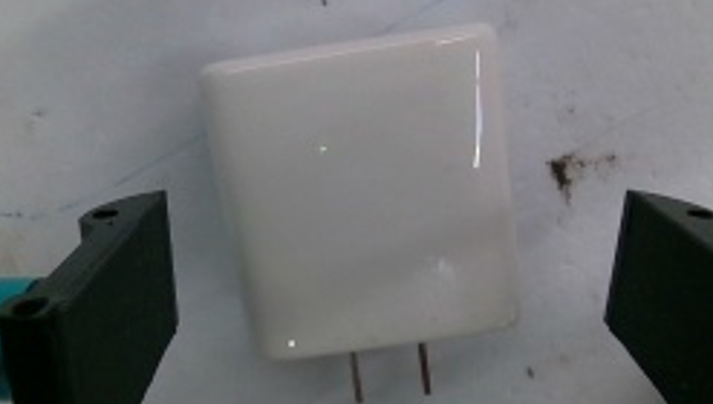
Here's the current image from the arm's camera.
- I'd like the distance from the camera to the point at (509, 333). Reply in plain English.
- In this image, the depth of the point at (509, 333) is roughly 13.0 centimetres.
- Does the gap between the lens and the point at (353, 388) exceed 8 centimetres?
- Yes.
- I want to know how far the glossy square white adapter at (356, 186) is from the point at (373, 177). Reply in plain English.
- Taking depth into account, the glossy square white adapter at (356, 186) and the point at (373, 177) are 0.3 centimetres apart.
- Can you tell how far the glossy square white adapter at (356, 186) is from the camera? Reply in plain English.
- The glossy square white adapter at (356, 186) is at a depth of 10.5 centimetres.
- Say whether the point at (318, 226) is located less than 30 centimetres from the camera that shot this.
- Yes.
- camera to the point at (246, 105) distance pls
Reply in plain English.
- From the viewpoint of this photo, the point at (246, 105) is 10.3 centimetres away.
